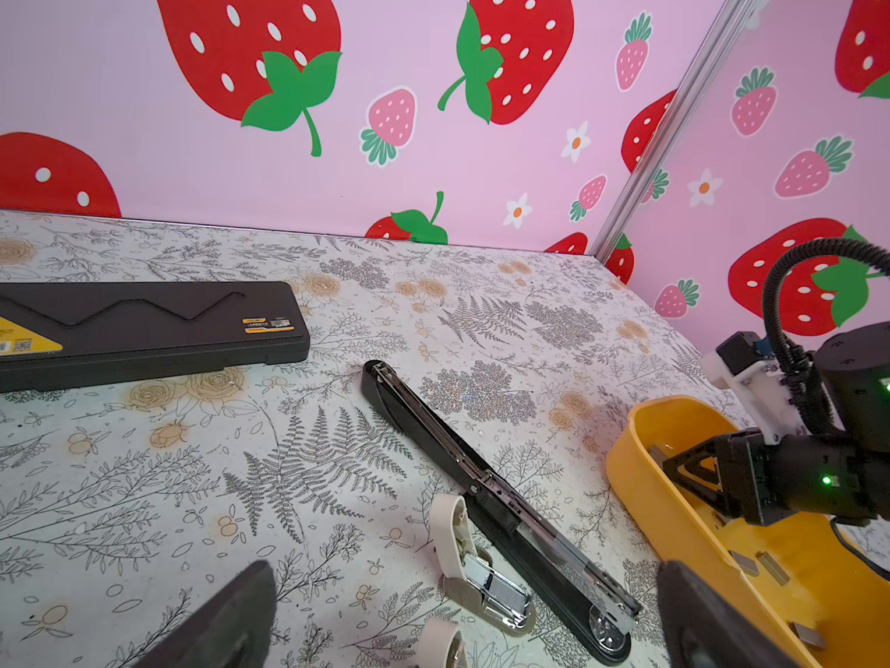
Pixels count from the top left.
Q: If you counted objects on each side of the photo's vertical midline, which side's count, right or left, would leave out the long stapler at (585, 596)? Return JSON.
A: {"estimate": "left"}
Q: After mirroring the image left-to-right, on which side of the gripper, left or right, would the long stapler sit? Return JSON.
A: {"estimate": "left"}
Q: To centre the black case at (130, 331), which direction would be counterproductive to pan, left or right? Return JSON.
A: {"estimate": "right"}
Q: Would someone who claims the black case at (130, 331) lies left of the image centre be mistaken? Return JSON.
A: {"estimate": "no"}
